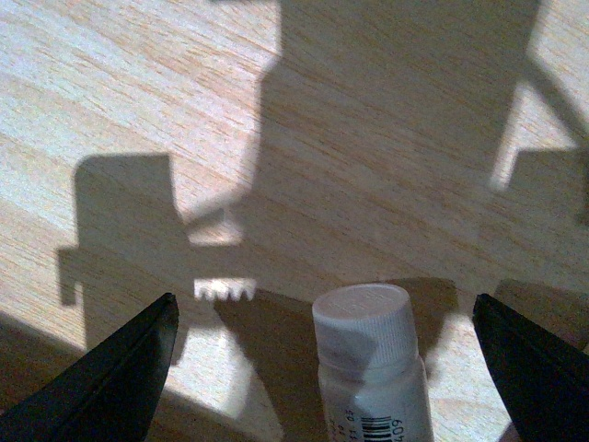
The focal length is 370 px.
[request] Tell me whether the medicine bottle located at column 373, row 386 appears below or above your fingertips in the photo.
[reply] below
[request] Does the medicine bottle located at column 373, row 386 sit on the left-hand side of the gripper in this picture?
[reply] no
